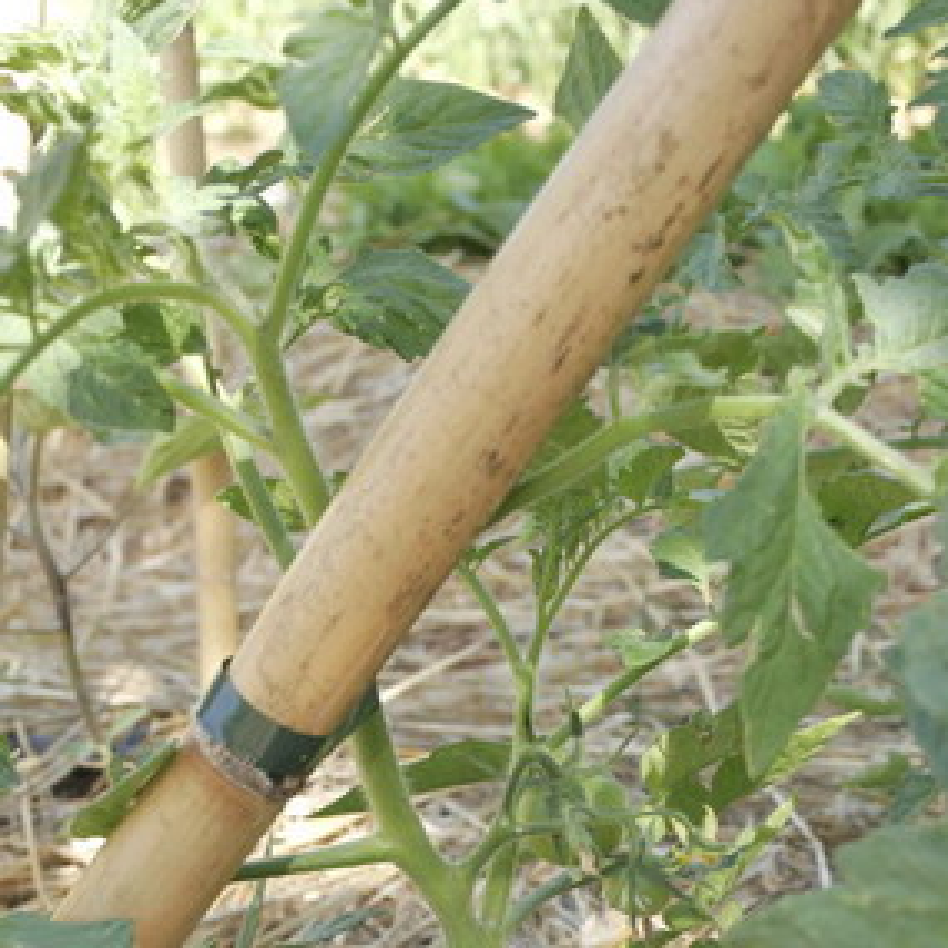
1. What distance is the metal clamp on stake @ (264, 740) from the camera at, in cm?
90.6 cm
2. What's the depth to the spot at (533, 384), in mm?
849 mm
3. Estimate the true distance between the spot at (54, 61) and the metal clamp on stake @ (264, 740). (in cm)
17.9 cm
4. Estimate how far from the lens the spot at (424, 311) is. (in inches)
37.0 in
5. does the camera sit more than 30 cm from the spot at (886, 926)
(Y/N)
Y
